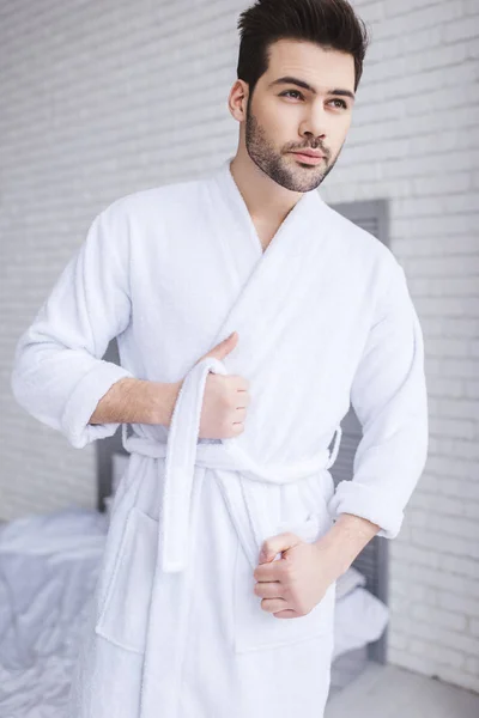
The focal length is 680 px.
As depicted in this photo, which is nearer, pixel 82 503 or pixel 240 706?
pixel 240 706

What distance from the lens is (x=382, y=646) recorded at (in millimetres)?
2785

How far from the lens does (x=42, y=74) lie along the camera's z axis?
4082 millimetres

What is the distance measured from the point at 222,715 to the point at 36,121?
3.87 metres

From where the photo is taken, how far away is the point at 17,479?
14.5 feet

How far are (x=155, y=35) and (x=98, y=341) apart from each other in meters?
2.81

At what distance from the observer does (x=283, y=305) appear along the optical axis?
3.80ft

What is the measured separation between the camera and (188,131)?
3326 mm

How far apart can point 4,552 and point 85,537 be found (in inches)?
14.9

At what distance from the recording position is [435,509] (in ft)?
8.56

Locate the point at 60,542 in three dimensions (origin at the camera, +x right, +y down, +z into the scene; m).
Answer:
(-0.84, 0.86, 3.19)

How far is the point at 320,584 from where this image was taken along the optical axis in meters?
1.06

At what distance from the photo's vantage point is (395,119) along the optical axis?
8.56ft

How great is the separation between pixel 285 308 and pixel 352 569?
6.29ft

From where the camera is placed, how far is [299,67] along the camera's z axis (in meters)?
1.06

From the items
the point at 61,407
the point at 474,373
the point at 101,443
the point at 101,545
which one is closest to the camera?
the point at 61,407

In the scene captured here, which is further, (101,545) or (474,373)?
(101,545)

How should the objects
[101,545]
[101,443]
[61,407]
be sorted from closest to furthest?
[61,407], [101,545], [101,443]

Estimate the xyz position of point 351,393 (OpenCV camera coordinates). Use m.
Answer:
(0.21, 0.06, 1.28)

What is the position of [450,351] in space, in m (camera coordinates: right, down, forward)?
(0.79, -0.03, 2.54)

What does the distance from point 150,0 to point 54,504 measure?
113 inches

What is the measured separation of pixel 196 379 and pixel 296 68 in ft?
1.66

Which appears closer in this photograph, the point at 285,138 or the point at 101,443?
the point at 285,138
